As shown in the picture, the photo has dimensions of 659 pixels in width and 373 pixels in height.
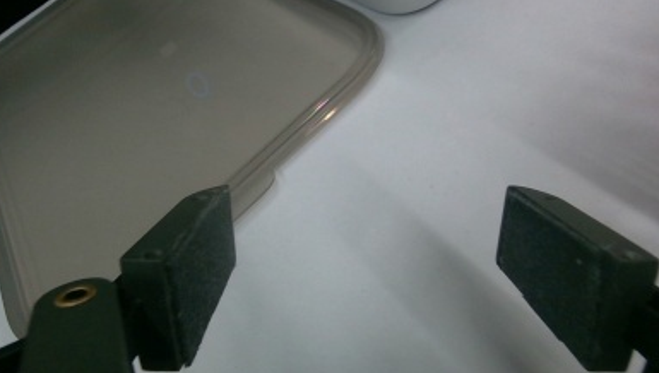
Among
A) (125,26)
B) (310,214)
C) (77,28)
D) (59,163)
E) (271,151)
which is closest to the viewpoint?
(310,214)

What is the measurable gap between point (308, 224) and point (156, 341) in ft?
0.322

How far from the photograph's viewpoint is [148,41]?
0.270 metres

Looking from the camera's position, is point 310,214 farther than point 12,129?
No

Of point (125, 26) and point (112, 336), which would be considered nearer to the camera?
point (112, 336)

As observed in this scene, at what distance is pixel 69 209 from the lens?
211 millimetres

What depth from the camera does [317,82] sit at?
0.654 ft

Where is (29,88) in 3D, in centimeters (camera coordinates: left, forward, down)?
(23.0, 28.7, -7.6)

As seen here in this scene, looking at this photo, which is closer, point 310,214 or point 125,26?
point 310,214

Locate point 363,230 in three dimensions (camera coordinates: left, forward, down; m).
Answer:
(-0.014, 0.154, 0.018)

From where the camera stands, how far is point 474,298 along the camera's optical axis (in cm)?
12.9

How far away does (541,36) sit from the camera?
6.74 inches

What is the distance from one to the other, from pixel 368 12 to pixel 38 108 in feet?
0.801

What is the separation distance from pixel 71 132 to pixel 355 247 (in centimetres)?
21.2

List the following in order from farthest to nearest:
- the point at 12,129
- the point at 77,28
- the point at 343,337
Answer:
the point at 77,28, the point at 12,129, the point at 343,337

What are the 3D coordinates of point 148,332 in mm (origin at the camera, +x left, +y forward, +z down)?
(33, 67, 27)

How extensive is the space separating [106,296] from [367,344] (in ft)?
0.308

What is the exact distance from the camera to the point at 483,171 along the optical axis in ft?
0.491

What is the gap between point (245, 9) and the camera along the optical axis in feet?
0.829

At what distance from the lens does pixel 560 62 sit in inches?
6.38

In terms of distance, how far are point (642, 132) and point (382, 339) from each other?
0.125 m

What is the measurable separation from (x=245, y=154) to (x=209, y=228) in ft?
0.369

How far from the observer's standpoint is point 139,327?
0.067 m
